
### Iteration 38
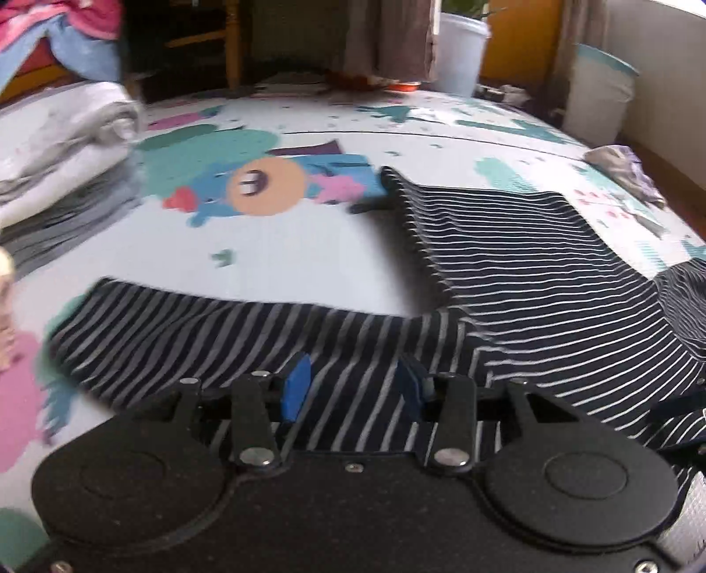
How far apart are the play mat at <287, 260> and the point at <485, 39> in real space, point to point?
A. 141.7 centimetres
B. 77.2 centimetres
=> A. 141.7 centimetres
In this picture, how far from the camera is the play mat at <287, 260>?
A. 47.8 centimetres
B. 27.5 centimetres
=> B. 27.5 centimetres
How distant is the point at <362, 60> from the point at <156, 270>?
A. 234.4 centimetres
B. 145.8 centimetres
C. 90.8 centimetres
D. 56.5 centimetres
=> C. 90.8 centimetres

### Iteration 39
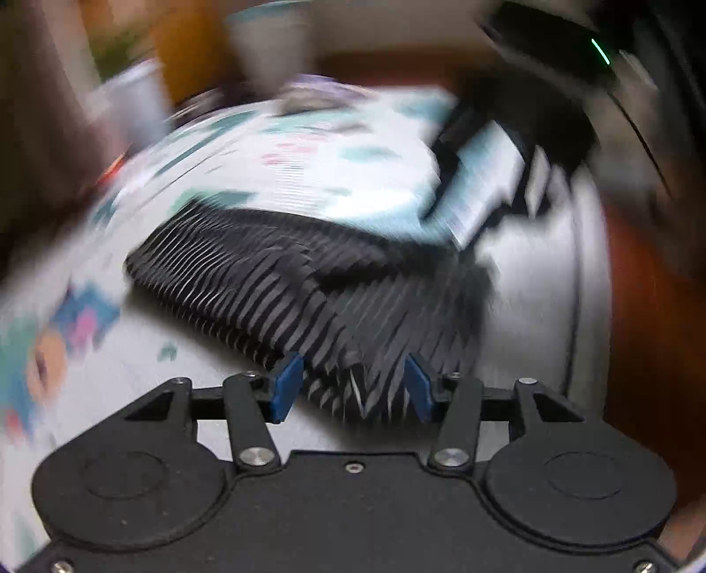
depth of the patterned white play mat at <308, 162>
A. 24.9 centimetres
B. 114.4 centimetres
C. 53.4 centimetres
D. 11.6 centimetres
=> C. 53.4 centimetres
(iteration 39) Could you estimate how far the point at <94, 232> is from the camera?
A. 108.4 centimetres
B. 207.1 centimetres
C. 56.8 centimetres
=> C. 56.8 centimetres
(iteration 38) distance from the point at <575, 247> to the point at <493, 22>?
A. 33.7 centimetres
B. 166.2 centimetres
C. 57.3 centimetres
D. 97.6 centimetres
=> B. 166.2 centimetres
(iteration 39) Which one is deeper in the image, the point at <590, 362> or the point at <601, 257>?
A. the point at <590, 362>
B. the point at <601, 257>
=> B. the point at <601, 257>
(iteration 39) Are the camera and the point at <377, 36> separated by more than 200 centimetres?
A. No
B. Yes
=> A. No
